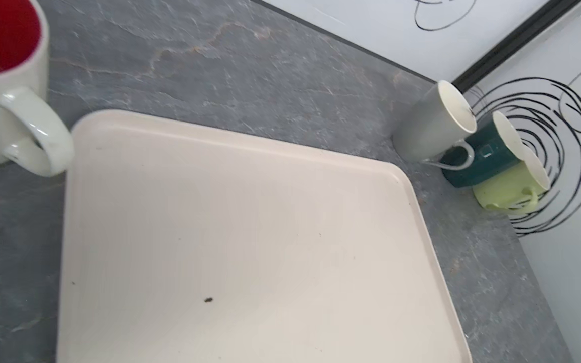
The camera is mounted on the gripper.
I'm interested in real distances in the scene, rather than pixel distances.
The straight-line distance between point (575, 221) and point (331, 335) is 58.0cm.
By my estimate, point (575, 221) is 57.4cm from the camera.
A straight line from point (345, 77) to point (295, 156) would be 20.3cm long.
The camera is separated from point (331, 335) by 29.9cm.
